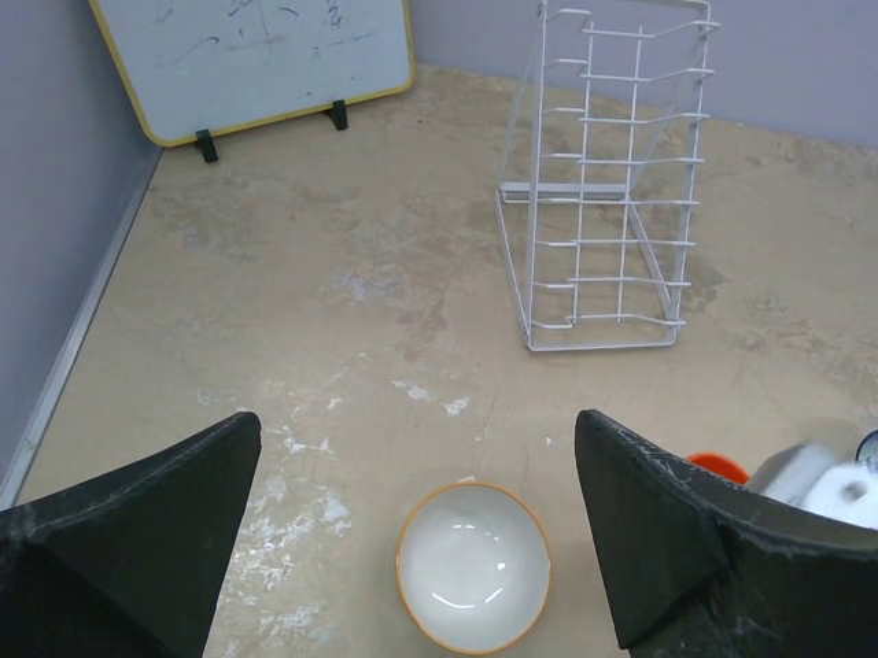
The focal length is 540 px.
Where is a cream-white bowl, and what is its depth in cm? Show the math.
Pixel: (471, 551)
Edges: (397, 568), (549, 568)
Apparent size = 549 - 397 = 152 px
Physical size ~ 10.9 cm
Depth = focal length * physical size / apparent size = 540 * 10.9 / 152 = 38.7 cm
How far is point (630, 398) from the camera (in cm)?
50.8
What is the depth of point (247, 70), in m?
0.531
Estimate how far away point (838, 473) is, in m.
0.189
